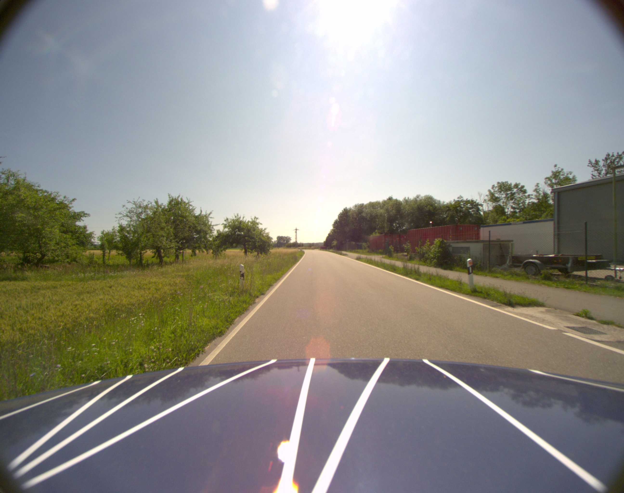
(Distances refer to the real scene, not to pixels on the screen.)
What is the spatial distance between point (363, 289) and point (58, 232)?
2093 cm

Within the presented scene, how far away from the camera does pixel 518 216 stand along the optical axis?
48546 millimetres

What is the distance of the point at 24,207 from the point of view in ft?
42.4

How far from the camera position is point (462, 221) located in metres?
56.0

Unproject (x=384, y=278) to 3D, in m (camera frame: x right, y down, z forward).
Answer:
(3.55, 1.48, 10.93)

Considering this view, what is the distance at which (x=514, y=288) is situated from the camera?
7906mm

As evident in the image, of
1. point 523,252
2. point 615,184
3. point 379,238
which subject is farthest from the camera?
point 379,238

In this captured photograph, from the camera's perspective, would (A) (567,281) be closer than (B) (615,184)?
Yes

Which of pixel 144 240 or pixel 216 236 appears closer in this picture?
pixel 144 240

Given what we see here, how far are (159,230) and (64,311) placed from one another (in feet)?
56.9

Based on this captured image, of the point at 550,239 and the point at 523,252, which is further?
the point at 523,252

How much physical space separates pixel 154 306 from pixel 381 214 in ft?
218

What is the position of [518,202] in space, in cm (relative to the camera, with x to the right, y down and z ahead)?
(4618, -1039, 4933)

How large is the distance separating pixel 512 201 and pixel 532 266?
56.6 m

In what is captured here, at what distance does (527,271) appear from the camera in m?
9.16

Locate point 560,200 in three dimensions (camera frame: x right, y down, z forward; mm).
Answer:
(15207, -2984, 13478)

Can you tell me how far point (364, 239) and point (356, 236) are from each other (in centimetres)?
338

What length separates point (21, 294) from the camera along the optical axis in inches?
288

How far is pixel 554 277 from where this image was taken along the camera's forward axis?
9377 mm

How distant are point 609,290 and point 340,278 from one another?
8844mm

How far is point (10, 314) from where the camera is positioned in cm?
399

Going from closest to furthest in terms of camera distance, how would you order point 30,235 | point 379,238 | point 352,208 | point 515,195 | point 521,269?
point 521,269, point 30,235, point 379,238, point 515,195, point 352,208

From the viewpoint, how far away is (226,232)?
82.2ft
